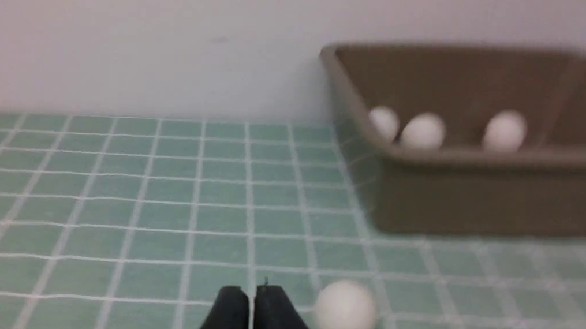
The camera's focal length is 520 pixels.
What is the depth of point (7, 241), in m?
0.396
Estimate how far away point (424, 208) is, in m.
0.392
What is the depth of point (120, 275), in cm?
36.1
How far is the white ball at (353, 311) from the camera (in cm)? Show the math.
Actual size ≈ 3.6 cm
Edge pixels: (316, 322), (374, 305)
Size in the image = √((374 − 316)² + (322 − 305)²) = 60 px
Depth = focal length × actual size ÷ size in the image = 520 × 3.6 ÷ 60 = 31.2 cm
